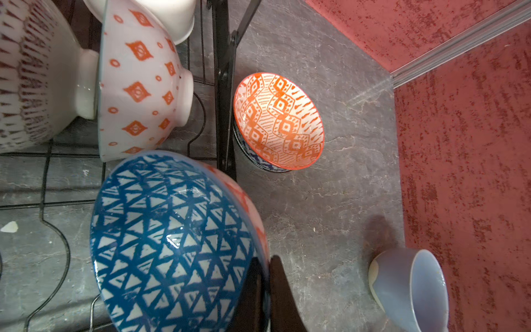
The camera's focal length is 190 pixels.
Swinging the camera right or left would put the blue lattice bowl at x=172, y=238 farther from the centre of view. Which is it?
Right
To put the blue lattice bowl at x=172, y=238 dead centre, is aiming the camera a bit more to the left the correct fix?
Yes
